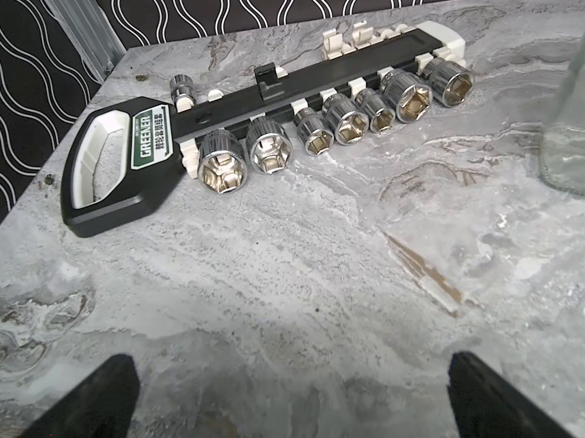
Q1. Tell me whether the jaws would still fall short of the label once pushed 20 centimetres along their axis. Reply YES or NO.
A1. NO

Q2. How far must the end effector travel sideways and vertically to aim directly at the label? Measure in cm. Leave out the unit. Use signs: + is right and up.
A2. -10.5, 0.3

